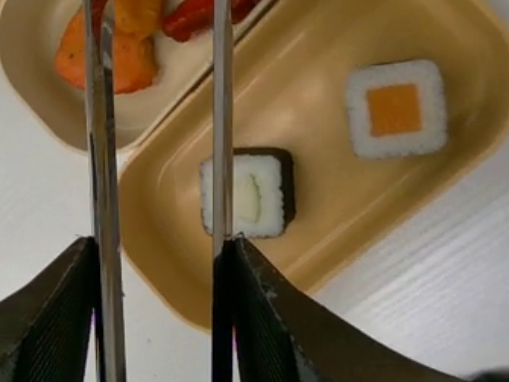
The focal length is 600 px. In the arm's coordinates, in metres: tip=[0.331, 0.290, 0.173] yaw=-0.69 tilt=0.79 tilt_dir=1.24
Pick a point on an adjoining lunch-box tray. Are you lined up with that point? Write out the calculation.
Adjoining lunch-box tray: at (380, 2)
Going straight down, the gripper lands at: (260, 170)
Gap right in the picture ~ 0.048 m
Gap up in the picture ~ 0.077 m
Picture right, in the arm's axes = (cos(yaw), sin(yaw)) = (cos(-0.69), sin(-0.69)) = (0.771, -0.637)
Picture up, in the arm's axes = (-sin(yaw), cos(yaw)) = (0.637, 0.771)
Move = gap right * picture right + gap up * picture up = 0.048 * (0.771, -0.637) + 0.077 * (0.637, 0.771) = (0.086, 0.029) m
New position = tip + move = (0.331, 0.290) + (0.086, 0.029) = (0.417, 0.319) m
Length of the move = sqrt(0.086**2 + 0.029**2) = 0.091 m
Lined up (within 0.02 m)? 0.091 >= 0.02, so no
